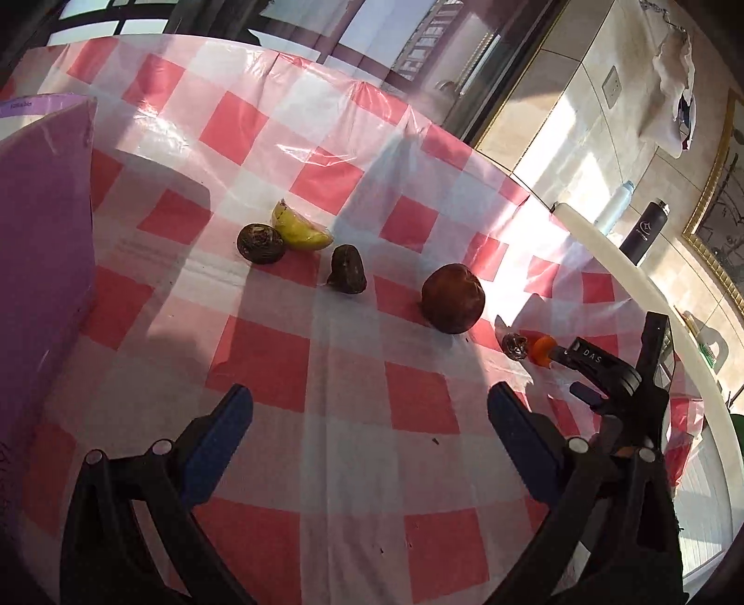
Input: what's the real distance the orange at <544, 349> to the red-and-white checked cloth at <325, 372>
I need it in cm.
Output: About 29.5 centimeters apart.
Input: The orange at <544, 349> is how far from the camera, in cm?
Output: 32.4 centimeters from the camera.
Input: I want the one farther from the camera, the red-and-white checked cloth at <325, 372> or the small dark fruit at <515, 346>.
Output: The more distant is the small dark fruit.
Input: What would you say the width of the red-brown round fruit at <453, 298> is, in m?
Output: Close to 0.064 meters.
